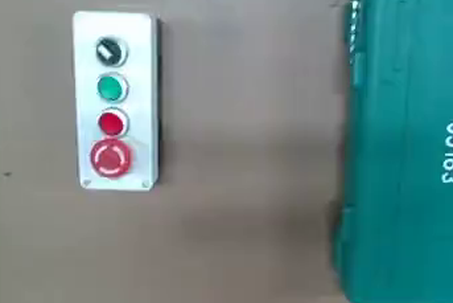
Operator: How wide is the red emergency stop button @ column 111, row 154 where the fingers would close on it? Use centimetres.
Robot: 3.7 centimetres
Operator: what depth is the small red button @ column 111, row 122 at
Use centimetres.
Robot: 47.9 centimetres
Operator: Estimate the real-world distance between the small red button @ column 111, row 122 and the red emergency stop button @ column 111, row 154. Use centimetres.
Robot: 3.0 centimetres
